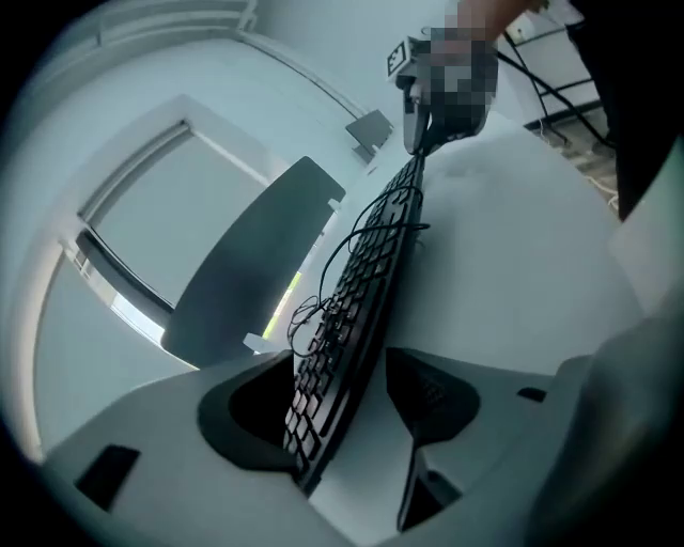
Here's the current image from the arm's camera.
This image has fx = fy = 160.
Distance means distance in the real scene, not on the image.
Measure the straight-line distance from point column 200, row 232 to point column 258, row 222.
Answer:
14 in
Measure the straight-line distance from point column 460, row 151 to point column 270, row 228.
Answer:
19 in
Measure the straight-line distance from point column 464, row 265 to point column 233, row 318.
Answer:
18 in
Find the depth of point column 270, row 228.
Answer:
18 in
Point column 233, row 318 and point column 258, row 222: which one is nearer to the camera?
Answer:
point column 233, row 318
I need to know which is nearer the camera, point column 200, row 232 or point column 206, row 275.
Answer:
point column 206, row 275
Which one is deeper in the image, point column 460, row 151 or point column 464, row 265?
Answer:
point column 460, row 151
